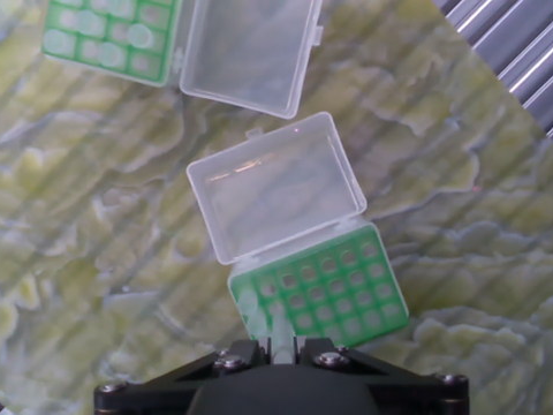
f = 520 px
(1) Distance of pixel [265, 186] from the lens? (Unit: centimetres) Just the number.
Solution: 52.7
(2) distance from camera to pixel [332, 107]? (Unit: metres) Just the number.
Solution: 0.514
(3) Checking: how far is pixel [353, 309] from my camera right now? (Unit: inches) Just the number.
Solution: 16.1
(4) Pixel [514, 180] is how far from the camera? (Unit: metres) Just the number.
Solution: 0.532
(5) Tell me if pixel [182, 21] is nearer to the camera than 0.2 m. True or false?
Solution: False.
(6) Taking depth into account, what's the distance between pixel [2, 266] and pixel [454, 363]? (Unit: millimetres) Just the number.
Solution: 486
